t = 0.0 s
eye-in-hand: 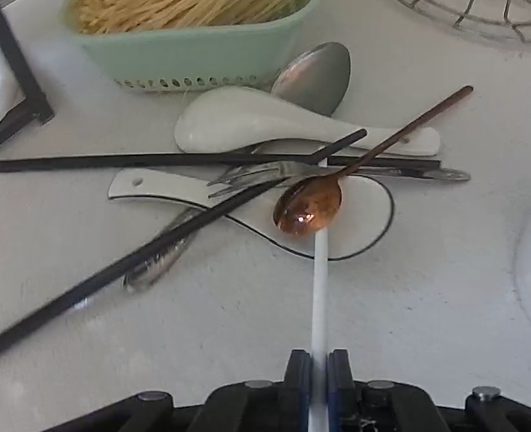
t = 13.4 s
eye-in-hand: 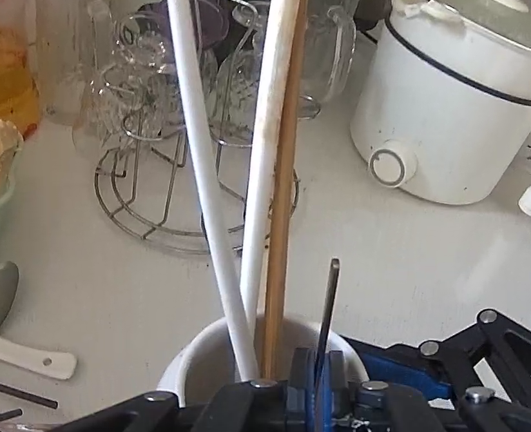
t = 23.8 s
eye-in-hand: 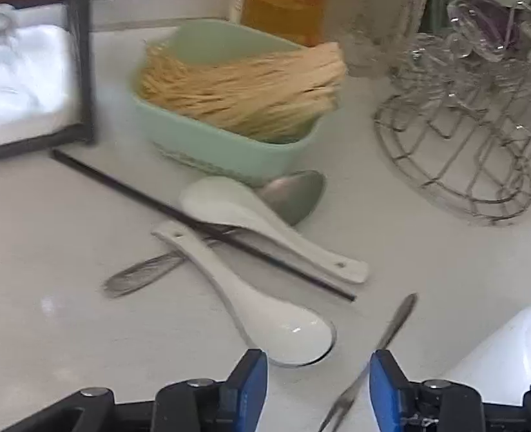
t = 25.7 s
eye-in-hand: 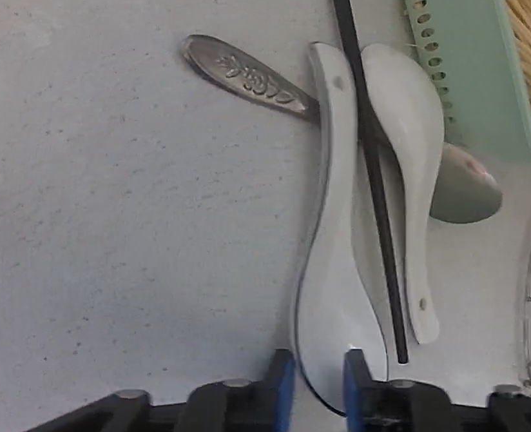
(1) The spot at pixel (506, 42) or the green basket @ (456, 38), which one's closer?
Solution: Closer: the spot at pixel (506, 42)
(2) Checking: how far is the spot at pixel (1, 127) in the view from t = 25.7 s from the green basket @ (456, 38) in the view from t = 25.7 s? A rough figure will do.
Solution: Roughly 170 millimetres in a straight line.
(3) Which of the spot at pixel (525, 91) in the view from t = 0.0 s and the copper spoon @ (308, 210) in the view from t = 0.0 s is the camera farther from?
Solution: Looks like the spot at pixel (525, 91) in the view from t = 0.0 s.
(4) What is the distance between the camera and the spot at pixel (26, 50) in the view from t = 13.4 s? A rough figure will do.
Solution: The spot at pixel (26, 50) in the view from t = 13.4 s sits about 376 millimetres away.
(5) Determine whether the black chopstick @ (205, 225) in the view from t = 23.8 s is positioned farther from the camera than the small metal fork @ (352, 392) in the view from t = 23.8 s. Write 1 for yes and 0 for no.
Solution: 1
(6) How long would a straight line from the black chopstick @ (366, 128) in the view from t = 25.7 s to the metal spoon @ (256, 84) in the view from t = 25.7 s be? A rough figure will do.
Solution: approx 51 millimetres
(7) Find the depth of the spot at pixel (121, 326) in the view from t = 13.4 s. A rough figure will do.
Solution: Its depth is about 296 millimetres.
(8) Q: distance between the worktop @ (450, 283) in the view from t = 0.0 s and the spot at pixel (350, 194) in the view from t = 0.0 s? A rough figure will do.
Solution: The distance is about 64 millimetres.
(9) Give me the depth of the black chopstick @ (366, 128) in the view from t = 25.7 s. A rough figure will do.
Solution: It's 189 millimetres away.
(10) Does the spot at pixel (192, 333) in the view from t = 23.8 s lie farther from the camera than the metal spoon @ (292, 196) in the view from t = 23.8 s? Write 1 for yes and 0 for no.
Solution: 0
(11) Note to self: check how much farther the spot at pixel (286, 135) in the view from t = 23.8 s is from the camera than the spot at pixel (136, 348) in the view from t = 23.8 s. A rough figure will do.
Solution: Estimated 80 millimetres.
